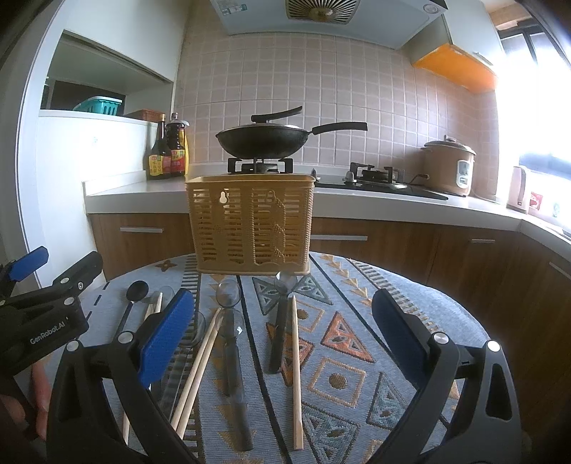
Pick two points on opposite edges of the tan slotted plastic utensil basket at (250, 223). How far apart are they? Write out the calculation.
True span ≈ 17.6 cm
Edge pixels: (191, 224), (311, 224)
Span in the image = 311 - 191 = 120 px
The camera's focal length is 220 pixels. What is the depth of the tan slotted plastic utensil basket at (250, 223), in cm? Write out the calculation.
Distance from the camera = focal length · true span / span in the image = 220 · 17.6 / 120 = 32.3 cm
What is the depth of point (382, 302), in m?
0.096
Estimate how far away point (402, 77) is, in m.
0.809
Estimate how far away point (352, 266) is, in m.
0.357
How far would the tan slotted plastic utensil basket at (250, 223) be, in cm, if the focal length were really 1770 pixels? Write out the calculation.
Distance from the camera = focal length · true span / span in the image = 1770 · 17.6 / 120 = 259.6 cm
